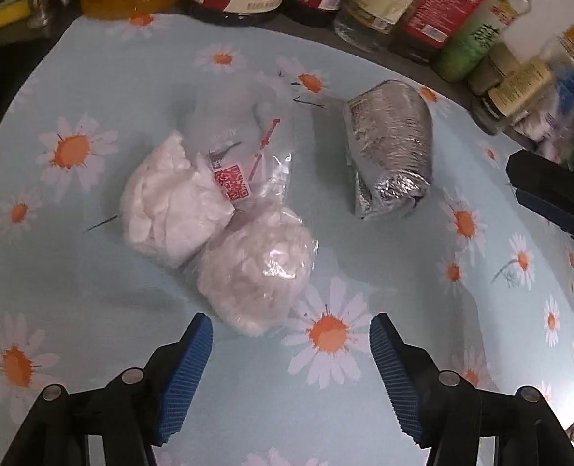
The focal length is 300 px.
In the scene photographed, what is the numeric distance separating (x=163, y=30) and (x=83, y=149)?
13.7cm

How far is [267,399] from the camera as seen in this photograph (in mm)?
139

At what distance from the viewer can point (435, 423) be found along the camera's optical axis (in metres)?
0.058

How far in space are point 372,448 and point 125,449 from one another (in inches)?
6.19

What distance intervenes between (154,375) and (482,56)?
1.408ft

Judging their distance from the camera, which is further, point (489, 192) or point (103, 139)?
point (489, 192)

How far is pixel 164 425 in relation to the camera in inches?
2.41

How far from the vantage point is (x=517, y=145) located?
1.080ft

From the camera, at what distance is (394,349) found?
0.287 ft

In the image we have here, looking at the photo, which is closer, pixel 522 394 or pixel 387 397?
pixel 522 394

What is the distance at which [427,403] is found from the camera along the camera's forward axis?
0.204 feet

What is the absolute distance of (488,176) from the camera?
267mm

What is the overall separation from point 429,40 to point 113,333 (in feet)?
1.292

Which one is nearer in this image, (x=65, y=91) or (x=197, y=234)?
(x=197, y=234)

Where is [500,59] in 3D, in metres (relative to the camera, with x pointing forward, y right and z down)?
(0.258, 0.268, -0.225)

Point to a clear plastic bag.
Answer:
(244, 139)

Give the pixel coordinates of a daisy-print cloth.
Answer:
(292,429)

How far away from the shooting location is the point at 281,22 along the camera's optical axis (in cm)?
24.8

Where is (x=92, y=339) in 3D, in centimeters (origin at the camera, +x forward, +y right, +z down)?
(12.2, -10.0, 5.3)
